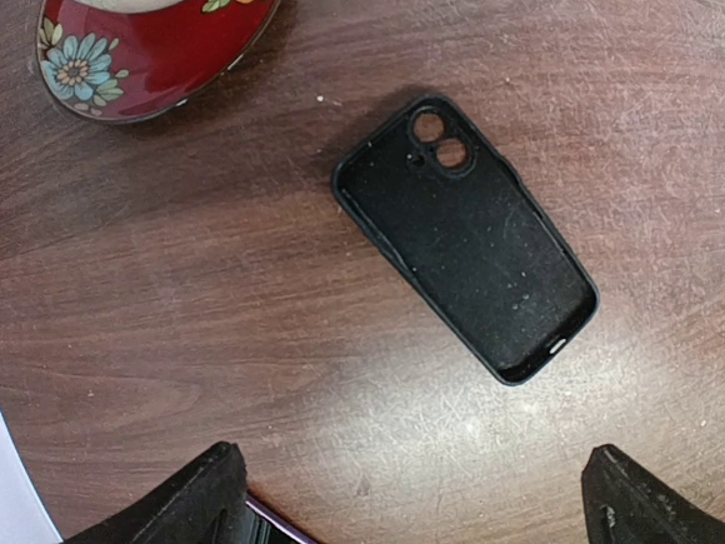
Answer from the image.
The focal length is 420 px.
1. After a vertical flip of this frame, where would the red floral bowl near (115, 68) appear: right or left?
left
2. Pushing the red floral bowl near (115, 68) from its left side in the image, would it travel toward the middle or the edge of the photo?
the middle
